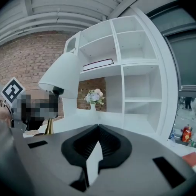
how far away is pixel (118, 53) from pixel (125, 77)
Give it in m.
0.355 m
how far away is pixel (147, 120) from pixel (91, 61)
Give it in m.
0.961 m
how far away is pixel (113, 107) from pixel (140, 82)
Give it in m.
0.662 m
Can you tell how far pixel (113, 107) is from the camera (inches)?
41.9 in
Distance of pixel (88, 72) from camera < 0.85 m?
yes
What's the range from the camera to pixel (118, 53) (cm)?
34.6 cm
